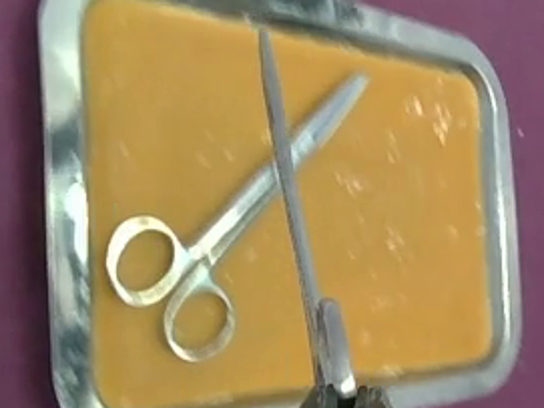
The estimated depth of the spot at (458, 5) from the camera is 43.1 centimeters.
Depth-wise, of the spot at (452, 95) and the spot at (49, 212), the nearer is the spot at (49, 212).
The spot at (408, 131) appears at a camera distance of 39.0 centimeters.
